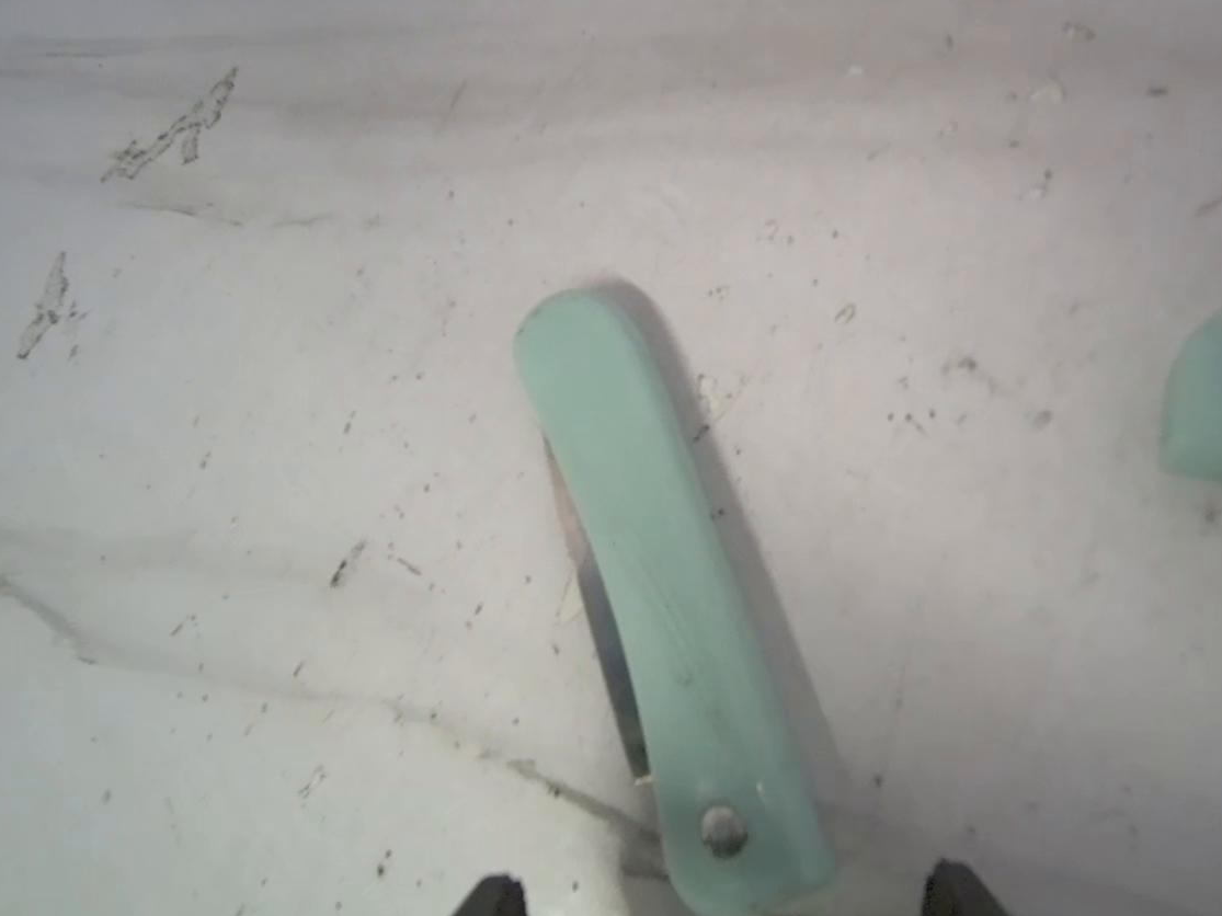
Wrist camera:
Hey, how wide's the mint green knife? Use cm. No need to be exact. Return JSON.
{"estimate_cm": 2}
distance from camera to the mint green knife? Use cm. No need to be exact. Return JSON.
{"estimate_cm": 11}
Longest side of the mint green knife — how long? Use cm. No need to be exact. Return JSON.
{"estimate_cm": 10}
